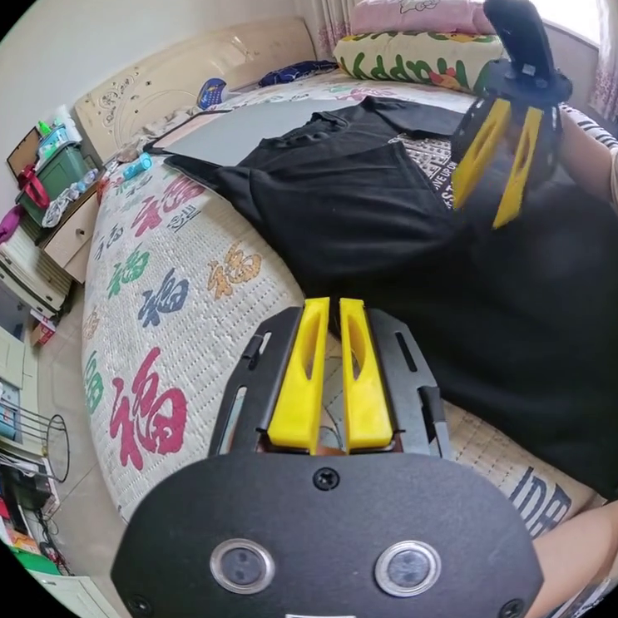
The depth of pixel (212, 331) is 0.278 m.
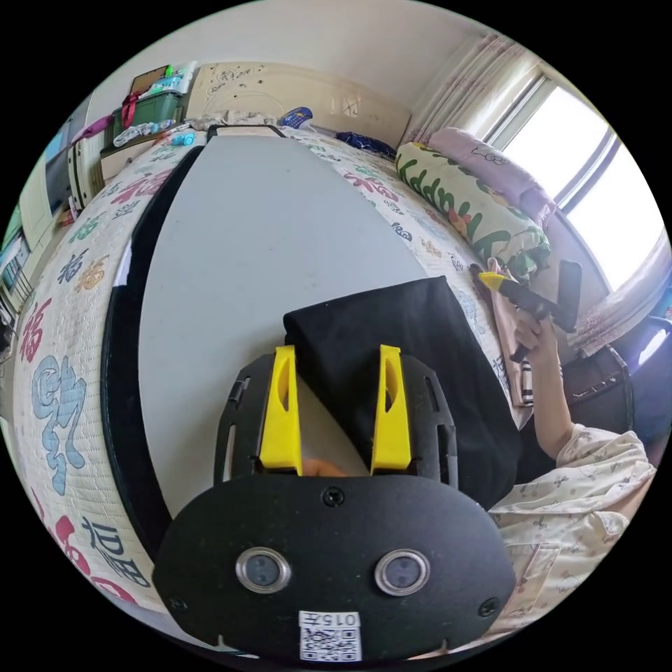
The depth of pixel (439, 311) is 0.322 m.
